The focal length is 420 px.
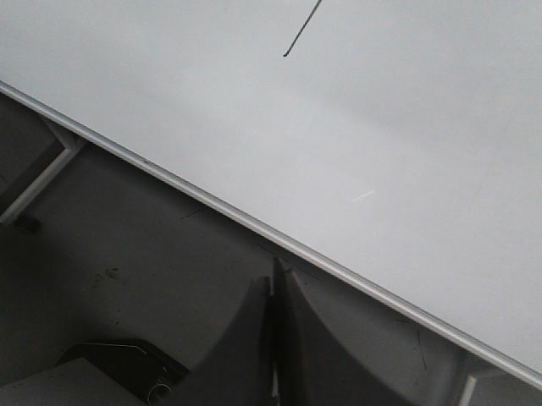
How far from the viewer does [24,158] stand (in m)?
1.26

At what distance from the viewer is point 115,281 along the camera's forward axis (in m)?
1.19

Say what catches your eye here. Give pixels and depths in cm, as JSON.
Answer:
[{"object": "pale metal frame bar", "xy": [37, 182], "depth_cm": 127.1}, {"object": "dark grey scuffed floor", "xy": [144, 246], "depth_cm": 123.6}]

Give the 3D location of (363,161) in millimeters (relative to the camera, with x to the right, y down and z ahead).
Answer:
(92, -30, 404)

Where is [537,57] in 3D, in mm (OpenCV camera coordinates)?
(197, -100, 307)

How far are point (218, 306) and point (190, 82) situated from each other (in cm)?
81.9

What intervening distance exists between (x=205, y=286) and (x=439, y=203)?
35.18 inches

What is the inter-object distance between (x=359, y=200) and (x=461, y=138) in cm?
11.2

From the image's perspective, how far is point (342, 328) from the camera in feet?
3.65

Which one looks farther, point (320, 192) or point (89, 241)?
point (89, 241)

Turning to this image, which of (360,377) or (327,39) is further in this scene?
(327,39)

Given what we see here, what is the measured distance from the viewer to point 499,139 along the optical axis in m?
0.34

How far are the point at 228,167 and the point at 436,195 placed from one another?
0.739ft

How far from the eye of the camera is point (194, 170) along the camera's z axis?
1.664 ft

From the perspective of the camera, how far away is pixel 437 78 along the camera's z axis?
0.34 meters

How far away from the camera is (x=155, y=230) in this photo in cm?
125.7

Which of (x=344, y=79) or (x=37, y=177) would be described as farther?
(x=37, y=177)

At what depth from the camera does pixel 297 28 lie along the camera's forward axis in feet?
1.24
